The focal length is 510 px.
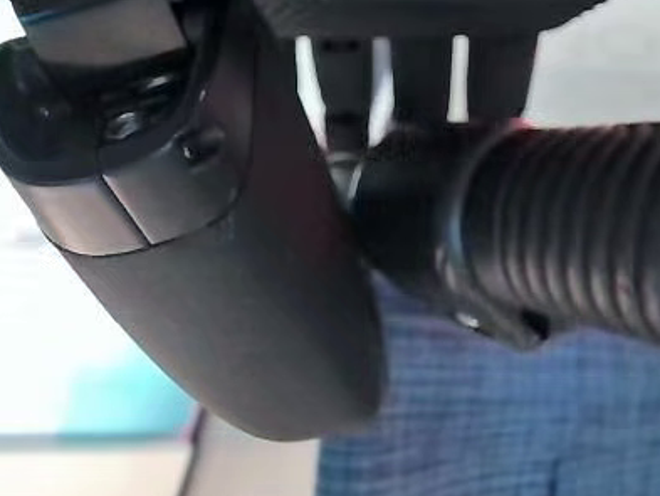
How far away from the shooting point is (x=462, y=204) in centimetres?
8.4

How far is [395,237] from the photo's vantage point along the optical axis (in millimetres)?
93

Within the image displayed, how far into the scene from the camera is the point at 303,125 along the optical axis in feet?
0.240

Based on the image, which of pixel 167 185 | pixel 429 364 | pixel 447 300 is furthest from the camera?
pixel 429 364

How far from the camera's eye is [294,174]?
0.071 metres

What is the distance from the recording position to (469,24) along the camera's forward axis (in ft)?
0.248

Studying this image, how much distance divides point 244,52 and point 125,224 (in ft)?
0.085

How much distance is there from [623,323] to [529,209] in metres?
0.020

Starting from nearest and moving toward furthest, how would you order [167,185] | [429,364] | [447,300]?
[167,185], [447,300], [429,364]

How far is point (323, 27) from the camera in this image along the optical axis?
0.078 metres

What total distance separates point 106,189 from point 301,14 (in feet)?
0.126

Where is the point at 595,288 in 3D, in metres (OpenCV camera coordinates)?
(0.037, 0.006, 0.068)

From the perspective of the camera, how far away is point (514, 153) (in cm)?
8.2

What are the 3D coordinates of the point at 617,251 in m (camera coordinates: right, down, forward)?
(0.038, 0.000, 0.065)

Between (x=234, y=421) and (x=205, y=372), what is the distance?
1.7 centimetres

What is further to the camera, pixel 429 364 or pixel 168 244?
pixel 429 364

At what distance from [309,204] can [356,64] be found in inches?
1.91

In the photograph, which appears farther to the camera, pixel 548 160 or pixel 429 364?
pixel 429 364

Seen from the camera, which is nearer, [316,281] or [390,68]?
[316,281]

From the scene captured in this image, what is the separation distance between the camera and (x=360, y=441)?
0.132m

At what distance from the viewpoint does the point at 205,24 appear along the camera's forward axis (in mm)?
59

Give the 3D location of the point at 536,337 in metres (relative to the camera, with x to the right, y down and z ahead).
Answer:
(0.037, 0.016, 0.090)
